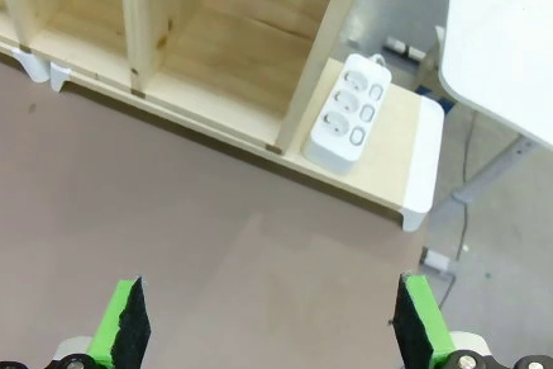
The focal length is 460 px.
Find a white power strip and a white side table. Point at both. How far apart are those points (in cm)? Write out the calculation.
White power strip: at (348, 113), depth ≈ 58.5 cm
White side table: at (539, 37), depth ≈ 93.6 cm
Gap across the image ≈ 61.1 cm
Depth gap = 93.6 − 58.5 = 35.1 cm
Distance = √(gap across the image² + depth gap²) = √(61.1² + 35.1²) = 70.5 cm
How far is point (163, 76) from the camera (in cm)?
58.6
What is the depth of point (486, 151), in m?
1.908
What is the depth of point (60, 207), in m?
0.547
